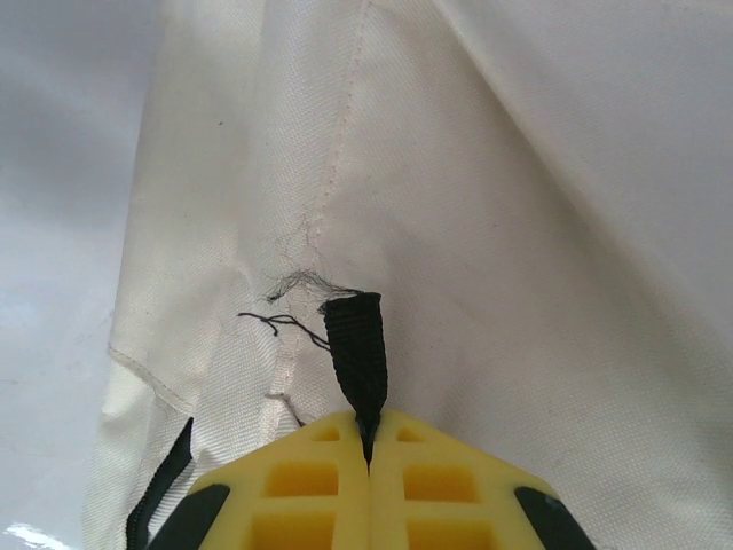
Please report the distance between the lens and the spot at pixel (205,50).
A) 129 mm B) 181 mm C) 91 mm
B
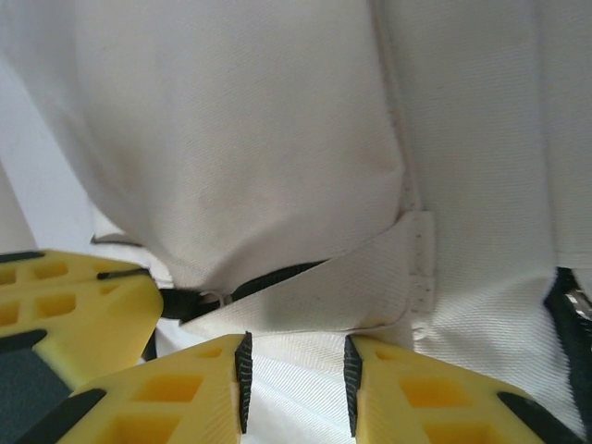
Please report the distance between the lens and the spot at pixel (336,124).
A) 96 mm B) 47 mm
A
